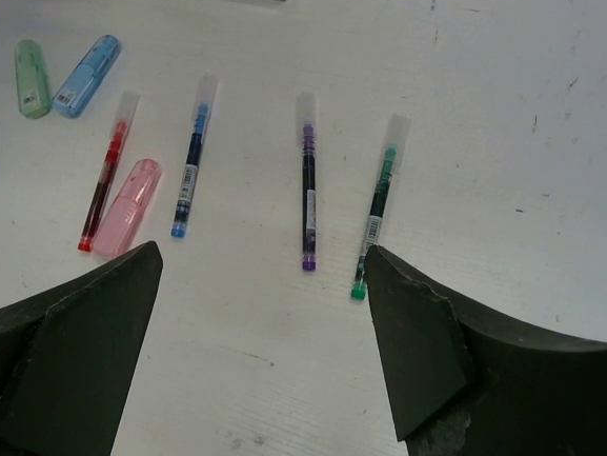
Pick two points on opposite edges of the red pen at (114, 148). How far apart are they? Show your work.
True span ≈ 14.3 cm
Edge pixels: (84, 250), (132, 92)
Span in the image = √((132 - 84)² + (250 - 92)²) = 165 px
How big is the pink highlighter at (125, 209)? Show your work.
True span ≈ 8.5 cm
Edge pixels: (105, 257), (148, 159)
Span in the image = √((148 - 105)² + (257 - 159)²) = 107 px
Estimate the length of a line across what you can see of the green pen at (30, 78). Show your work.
True span ≈ 2.6 cm
Edge pixels: (17, 80), (46, 77)
Span in the image = √((46 - 17)² + (80 - 77)²) = 29 px
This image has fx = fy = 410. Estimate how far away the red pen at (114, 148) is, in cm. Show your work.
Distance = focal length × true span / span in the image = 410 × 14.3 / 165 = 35.5 cm
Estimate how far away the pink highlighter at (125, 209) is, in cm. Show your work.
Distance = focal length × true span / span in the image = 410 × 8.5 / 107 = 32.6 cm
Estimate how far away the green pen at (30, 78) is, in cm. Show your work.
Distance = focal length × true span / span in the image = 410 × 2.6 / 29 = 36.8 cm
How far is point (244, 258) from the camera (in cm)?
30.6
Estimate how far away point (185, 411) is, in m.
0.282
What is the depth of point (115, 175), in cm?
34.5
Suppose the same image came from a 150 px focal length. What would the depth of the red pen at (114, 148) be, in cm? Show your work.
Distance = focal length × true span / span in the image = 150 × 14.3 / 165 = 13.0 cm
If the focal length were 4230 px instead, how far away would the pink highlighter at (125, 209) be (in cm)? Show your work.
Distance = focal length × true span / span in the image = 4230 × 8.5 / 107 = 336.0 cm
